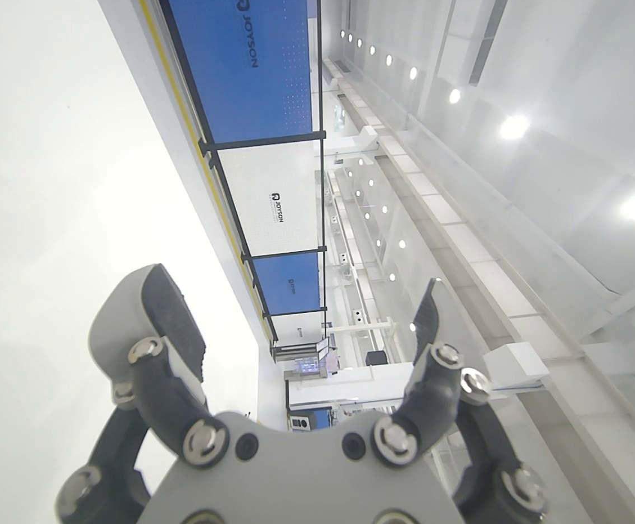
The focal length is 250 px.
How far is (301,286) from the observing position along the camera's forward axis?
8.731ft

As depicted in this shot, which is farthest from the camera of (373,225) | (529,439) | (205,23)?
(373,225)

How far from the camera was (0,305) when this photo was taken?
0.14 meters

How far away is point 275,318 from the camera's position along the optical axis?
3064 millimetres

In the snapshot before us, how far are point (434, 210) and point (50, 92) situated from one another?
479.8 centimetres

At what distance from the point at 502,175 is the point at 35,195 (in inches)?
167.17

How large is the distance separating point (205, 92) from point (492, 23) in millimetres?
3746

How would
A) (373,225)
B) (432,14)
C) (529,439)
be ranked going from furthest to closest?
(373,225), (432,14), (529,439)

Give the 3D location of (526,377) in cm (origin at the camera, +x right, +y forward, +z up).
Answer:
(213.3, 289.0, -118.1)

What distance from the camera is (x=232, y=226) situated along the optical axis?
2.06 metres

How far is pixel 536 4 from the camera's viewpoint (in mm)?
2584

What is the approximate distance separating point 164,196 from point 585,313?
4.08 metres

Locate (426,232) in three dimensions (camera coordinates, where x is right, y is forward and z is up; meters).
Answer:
(1.980, 4.887, 0.581)

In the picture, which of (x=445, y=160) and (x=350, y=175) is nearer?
(x=445, y=160)

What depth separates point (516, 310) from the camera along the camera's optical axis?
11.517ft

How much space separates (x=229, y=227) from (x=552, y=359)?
11.960 feet

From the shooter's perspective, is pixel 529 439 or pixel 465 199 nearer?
pixel 529 439

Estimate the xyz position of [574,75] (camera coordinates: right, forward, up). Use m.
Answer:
(2.283, 2.430, 1.696)

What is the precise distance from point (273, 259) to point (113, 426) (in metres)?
2.31

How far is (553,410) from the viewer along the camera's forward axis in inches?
117.99

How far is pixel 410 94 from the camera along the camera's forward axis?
4690 millimetres

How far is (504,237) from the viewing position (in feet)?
12.06

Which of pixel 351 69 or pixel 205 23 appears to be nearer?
pixel 205 23
